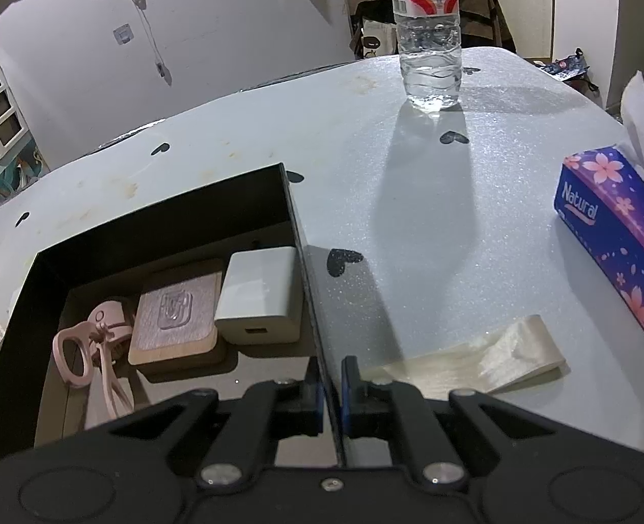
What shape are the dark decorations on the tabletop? The dark decorations are heart-shaped.
Would the wooden-edged coaster at x=174, y=315 be farther from the viewpoint than the point at x=366, y=220? Reply YES or NO. NO
Is the pink eyelash curler at x=88, y=350 nearer than 10 centimetres to the camera or not? Reply YES or NO. NO
How far does the camera sit from the purple tissue box at x=633, y=239? Roughly is fine. Say it as you would aloud. fifteen centimetres
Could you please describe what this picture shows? The picture shows a glossy white table with an open black box containing a pink eyelash curler and other small items, alongside a clear bottle, a floral tissue box and a strip of pale material, with a black gripper in the foreground.
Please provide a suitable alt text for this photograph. A black gripper faces a white table holding an open box of small items, a water bottle and a tissue box.
